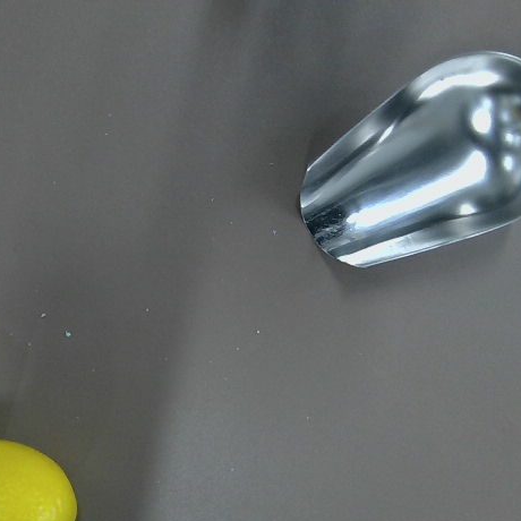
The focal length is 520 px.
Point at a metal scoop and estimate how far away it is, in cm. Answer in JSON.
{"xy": [438, 157], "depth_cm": 30.4}
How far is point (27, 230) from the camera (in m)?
0.330
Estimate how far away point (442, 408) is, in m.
0.329
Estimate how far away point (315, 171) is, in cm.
31.2
